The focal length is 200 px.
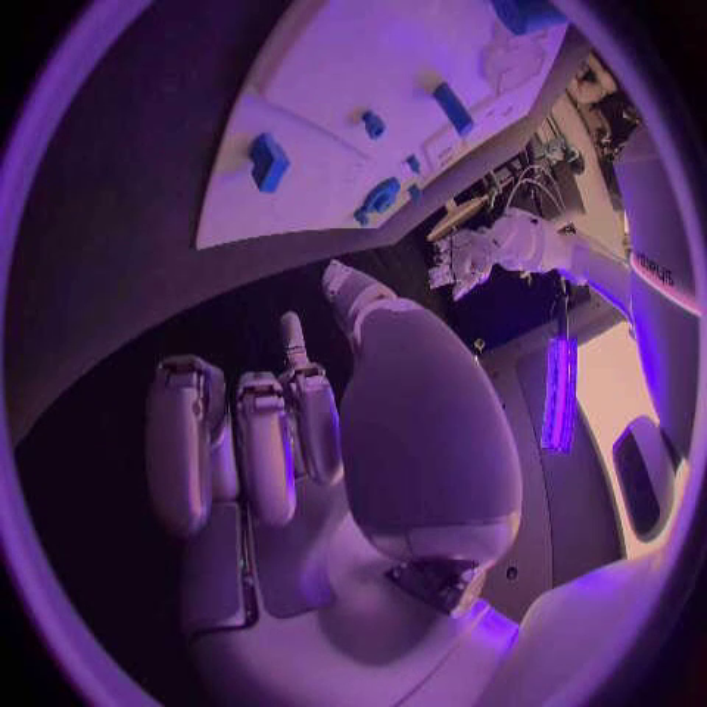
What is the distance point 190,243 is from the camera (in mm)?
126

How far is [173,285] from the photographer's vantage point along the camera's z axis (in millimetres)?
144

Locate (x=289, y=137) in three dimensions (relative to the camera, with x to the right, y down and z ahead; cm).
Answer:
(-3.9, -11.5, 9.9)

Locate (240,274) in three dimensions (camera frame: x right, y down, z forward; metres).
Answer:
(-0.143, -0.084, 0.235)

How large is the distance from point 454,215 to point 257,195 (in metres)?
1.769

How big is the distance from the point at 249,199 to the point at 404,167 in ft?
0.714

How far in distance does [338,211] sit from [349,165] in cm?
8.2

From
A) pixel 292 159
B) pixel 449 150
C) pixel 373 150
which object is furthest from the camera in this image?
pixel 449 150

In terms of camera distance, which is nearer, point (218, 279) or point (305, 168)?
point (305, 168)

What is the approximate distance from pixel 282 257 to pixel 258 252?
64 mm

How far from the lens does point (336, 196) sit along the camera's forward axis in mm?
211

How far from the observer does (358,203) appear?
26.3 centimetres

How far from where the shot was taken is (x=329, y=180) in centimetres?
17.3

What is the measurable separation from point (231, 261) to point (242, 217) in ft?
0.223

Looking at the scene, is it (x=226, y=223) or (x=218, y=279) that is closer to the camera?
(x=226, y=223)

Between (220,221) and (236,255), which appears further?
(236,255)

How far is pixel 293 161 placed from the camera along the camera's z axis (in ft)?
0.399

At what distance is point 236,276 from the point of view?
22.9cm

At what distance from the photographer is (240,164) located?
3.79 inches

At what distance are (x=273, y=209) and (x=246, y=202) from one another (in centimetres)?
3.4

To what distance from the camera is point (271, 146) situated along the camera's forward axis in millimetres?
87

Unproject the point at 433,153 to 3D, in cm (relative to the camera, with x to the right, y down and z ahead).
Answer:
(12.0, -22.4, 21.0)

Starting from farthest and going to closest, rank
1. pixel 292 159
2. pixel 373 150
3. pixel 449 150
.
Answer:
pixel 449 150 > pixel 373 150 > pixel 292 159
